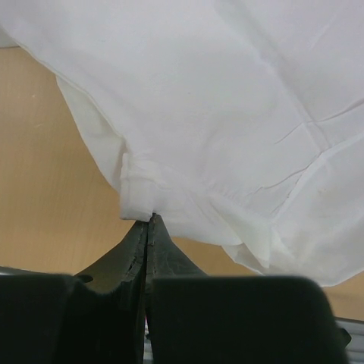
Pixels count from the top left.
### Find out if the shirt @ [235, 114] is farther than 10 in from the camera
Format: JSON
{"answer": false}

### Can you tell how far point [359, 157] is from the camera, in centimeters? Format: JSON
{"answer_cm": 22.6}

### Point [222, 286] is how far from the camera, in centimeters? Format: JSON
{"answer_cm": 3.3}

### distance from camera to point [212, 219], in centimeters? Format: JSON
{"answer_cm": 21.2}

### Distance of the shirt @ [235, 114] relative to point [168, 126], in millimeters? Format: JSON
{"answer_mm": 43}

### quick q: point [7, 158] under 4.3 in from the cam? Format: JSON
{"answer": false}

